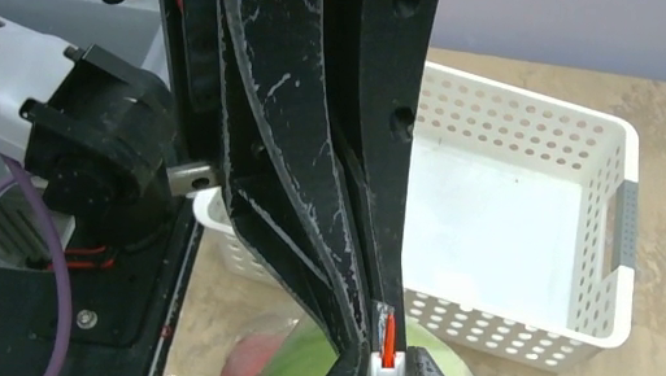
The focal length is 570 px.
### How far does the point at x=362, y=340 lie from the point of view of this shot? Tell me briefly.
Close to 152 mm.

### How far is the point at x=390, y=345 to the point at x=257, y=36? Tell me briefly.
About 83 mm, straight-line.

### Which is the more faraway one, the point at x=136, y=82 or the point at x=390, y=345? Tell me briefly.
The point at x=136, y=82 is deeper.

